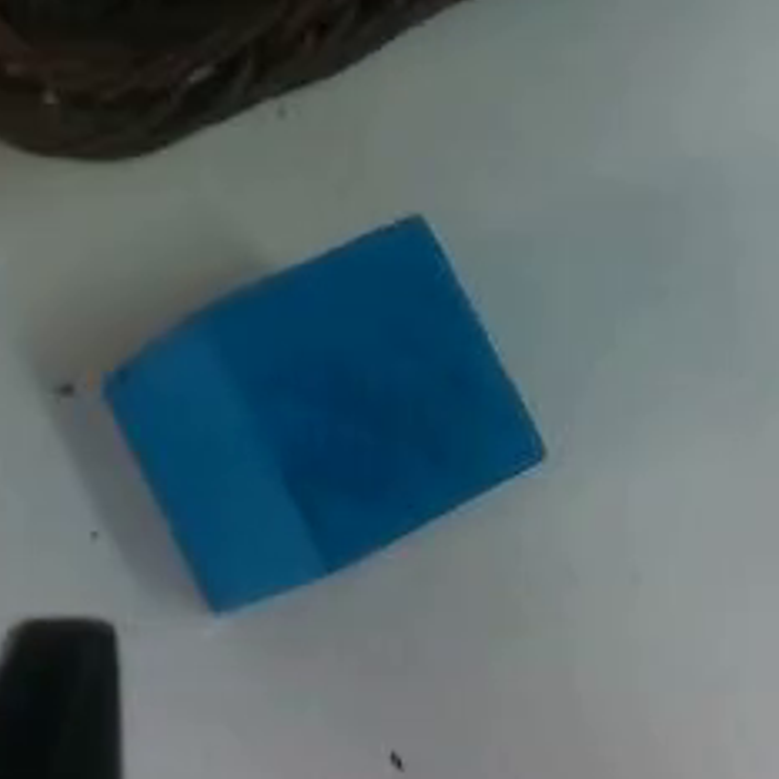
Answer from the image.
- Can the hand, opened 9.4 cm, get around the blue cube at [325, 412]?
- yes
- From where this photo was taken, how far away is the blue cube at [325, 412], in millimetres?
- roughly 337 mm
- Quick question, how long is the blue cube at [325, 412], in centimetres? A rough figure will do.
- roughly 7 cm
